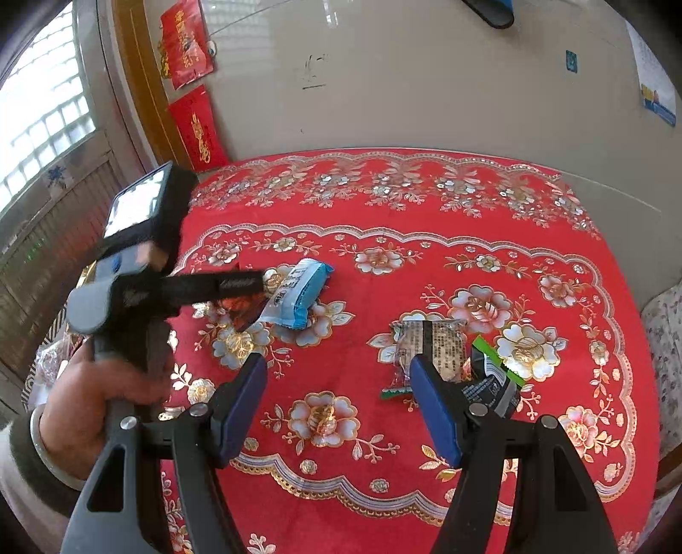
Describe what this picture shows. A hand holds a black gripper device with a small screen near a table covered in a red floral cloth, where several small snack packets are lying, and another pair of gripper jaws reaches in from the bottom edge.
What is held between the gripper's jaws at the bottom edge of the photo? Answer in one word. Nothing
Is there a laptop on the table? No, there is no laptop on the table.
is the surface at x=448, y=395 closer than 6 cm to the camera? no
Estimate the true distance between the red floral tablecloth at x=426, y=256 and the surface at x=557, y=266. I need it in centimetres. approximately 16.1 cm
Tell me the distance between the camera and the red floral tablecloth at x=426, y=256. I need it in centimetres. approximately 26.3 cm
